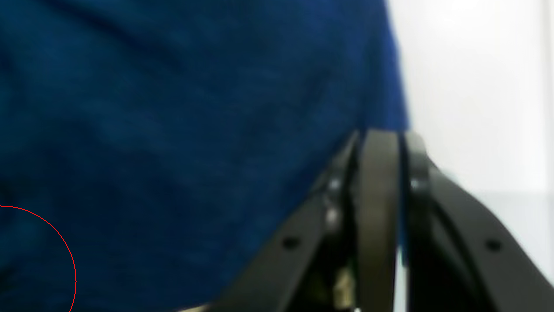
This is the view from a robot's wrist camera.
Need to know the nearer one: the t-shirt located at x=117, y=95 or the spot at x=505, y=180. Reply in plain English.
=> It looks like the spot at x=505, y=180 is nearer.
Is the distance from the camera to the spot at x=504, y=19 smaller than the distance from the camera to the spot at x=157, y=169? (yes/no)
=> yes
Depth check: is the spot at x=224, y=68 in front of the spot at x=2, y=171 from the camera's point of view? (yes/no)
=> yes
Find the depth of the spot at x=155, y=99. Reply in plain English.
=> Roughly 226 mm from the viewpoint.
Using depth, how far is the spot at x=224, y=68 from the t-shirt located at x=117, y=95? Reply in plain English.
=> Close to 52 mm.
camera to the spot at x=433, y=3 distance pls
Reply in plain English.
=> Depth: 174 mm.
